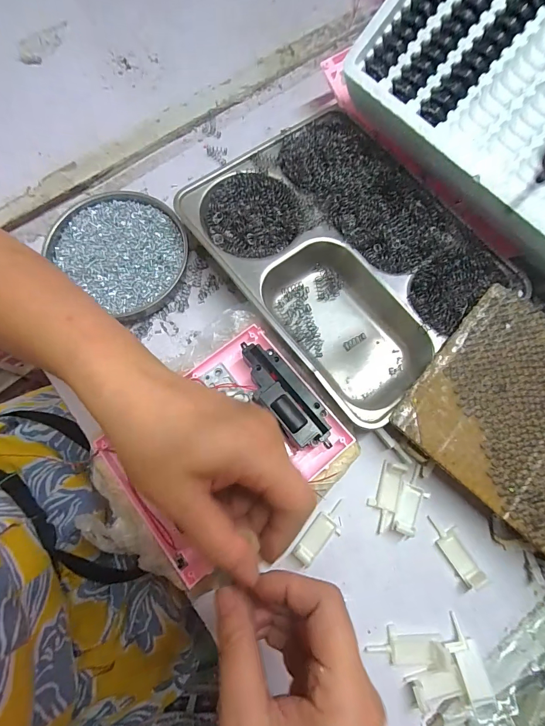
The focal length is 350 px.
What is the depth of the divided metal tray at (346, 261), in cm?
33.7
